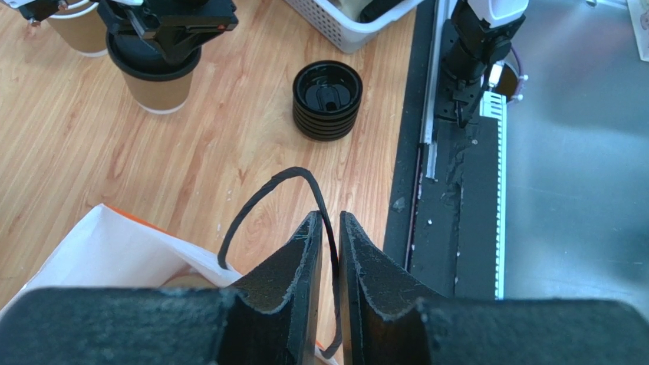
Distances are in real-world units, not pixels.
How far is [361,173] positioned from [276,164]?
4.68 inches

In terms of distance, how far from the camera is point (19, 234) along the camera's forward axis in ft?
1.492

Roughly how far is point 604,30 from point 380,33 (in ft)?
1.458

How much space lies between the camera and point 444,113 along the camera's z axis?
1.906 ft

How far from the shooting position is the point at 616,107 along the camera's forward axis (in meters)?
0.636

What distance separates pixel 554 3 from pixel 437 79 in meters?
0.330

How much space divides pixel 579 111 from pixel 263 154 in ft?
1.718

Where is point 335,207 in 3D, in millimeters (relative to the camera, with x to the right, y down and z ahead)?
(15, 33, 516)

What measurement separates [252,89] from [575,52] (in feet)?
1.888

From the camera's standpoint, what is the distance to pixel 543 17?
0.691 meters

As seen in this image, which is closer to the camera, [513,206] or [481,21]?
[481,21]

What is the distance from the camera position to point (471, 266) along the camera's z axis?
0.504 m

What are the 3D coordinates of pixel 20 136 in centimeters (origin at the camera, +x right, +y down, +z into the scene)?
(-39.2, -6.0, 49.5)

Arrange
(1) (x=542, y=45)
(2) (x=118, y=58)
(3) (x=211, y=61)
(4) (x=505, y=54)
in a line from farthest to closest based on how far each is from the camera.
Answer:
(1) (x=542, y=45)
(3) (x=211, y=61)
(4) (x=505, y=54)
(2) (x=118, y=58)

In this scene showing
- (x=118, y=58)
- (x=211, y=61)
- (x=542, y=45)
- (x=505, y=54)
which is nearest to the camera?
(x=118, y=58)

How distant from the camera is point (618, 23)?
713 mm

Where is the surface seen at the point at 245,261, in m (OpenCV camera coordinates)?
(-0.097, 0.097, 0.477)

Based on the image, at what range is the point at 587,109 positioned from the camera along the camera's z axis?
2.057ft

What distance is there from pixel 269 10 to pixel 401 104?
26.5 cm

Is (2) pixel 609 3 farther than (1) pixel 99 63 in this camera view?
Yes

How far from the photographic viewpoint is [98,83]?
0.536 metres

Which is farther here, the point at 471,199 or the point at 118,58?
the point at 471,199

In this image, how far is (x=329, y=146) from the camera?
0.547 meters
